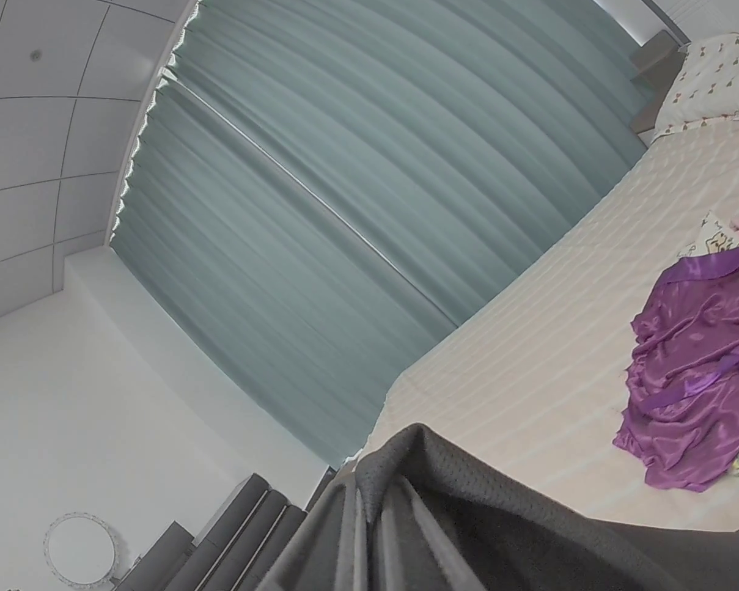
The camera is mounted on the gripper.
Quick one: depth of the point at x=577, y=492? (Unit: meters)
0.340
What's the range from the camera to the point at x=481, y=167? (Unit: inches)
55.2
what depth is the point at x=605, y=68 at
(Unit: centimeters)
108.5
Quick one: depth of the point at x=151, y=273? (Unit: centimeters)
232.3
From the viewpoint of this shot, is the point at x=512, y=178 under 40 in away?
No
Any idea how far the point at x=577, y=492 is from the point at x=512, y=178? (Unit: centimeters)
137.6
